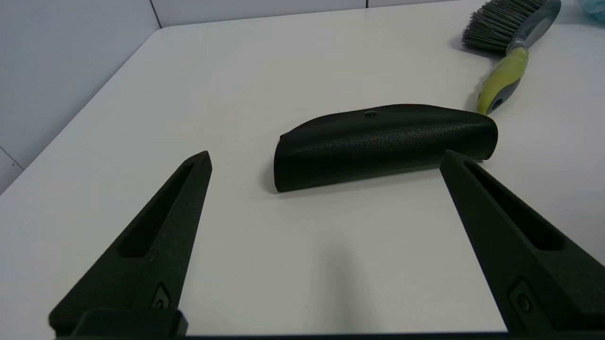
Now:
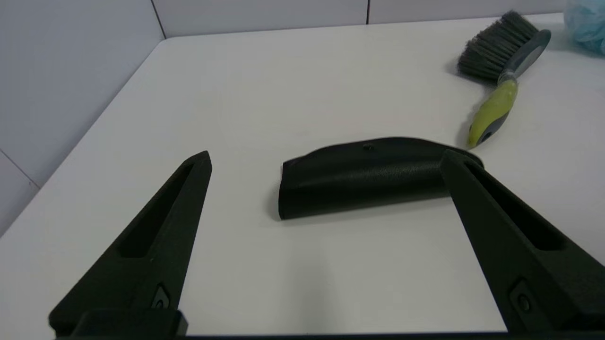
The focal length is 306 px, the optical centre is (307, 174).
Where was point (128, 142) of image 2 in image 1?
[119, 125]
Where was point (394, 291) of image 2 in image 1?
[404, 262]
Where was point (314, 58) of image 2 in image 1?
[312, 40]
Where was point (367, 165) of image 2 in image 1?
[370, 131]
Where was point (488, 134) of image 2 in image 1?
[499, 101]
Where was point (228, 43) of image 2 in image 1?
[224, 30]
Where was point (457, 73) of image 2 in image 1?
[463, 48]
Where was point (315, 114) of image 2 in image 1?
[313, 91]
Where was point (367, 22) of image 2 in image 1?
[366, 6]
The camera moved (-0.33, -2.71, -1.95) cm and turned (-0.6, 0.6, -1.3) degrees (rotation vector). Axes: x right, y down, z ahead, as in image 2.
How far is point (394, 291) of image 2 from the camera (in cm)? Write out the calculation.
Same point in image 1: (404, 262)
Lens distortion: small
Corrected for the turn = (404, 262) rotated by (0.6, -0.6, 1.3) degrees = (398, 260)
Parallax in y = 260 − 291 = -31 px
Pixels from centre = 260 − 174 = 86 px
Depth = (focal length × move down − pixels from centre × move ahead) / parallax = (306 × (-2.71) − 86 × (-1.95)) / (-31) = (-829.26 − (-167.7)) / (-31) = -661.56 / (-31) = 21.3 cm
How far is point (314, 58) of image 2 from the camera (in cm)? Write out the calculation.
Same point in image 1: (312, 40)
Lens distortion: small
Corrected for the turn = (312, 40) rotated by (0.6, -0.6, 1.3) degrees = (312, 36)
Parallax in y = 36 − 58 = -22 px
Pixels from centre = 36 − 174 = -138 px
Depth = (focal length × move down − pixels from centre × move ahead) / parallax = (306 × (-2.71) − (-138) × (-1.95)) / (-22) = (-829.26 − 269.1) / (-22) = -1098.36 / (-22) = 49.9 cm
